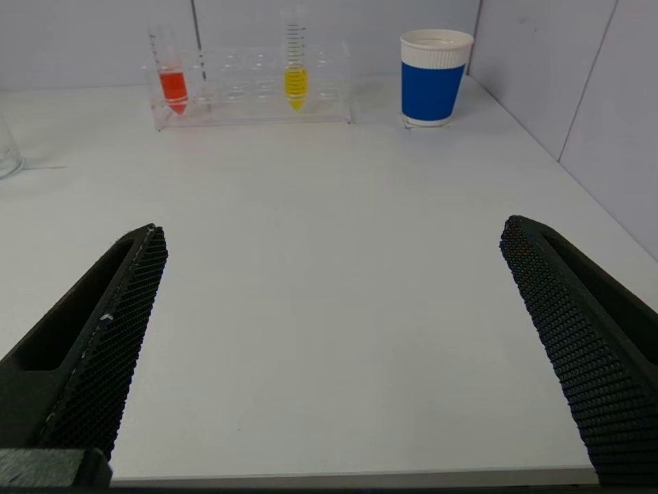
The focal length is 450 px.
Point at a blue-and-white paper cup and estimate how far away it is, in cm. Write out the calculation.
Position in the image: (434, 49)
Edge pixels: (437, 29), (437, 125)
Span in pixels = 125 - 29 = 96 px
Actual span ≈ 10.6 cm
Depth = focal length * actual span / span in pixels = 450 * 10.6 / 96 = 49.7 cm
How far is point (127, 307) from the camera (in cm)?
9.8
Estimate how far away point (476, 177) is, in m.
0.425
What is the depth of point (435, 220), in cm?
37.1
